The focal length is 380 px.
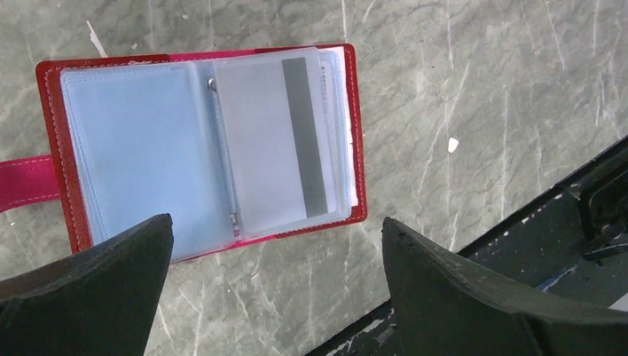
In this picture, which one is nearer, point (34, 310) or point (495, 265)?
point (34, 310)

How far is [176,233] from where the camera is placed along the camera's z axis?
0.186 metres

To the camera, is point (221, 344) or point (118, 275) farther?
point (221, 344)

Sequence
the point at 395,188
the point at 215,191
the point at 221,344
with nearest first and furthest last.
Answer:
the point at 215,191
the point at 221,344
the point at 395,188

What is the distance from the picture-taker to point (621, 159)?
33.4cm

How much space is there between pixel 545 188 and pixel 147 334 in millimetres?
300

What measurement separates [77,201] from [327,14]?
0.534ft

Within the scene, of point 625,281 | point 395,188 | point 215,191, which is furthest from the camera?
point 625,281

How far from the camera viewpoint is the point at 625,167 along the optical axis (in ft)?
1.080

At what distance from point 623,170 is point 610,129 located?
0.036 meters

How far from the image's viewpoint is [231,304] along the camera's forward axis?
0.215 m

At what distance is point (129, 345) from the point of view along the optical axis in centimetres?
10.7

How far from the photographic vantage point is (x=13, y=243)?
0.552 feet

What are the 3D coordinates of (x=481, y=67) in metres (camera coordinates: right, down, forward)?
(0.113, -0.075, 0.266)

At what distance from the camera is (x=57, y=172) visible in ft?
0.547

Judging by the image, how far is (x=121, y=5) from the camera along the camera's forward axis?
175mm

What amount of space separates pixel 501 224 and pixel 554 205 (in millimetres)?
53

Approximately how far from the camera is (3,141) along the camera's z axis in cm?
16.2

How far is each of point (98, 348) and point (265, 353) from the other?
15.2 cm

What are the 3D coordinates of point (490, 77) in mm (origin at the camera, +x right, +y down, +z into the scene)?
(121, -69, 270)

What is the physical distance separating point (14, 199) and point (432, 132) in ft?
0.765

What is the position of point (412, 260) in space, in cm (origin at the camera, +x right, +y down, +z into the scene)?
(2.8, 2.4, 11.2)

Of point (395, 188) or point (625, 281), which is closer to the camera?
point (395, 188)
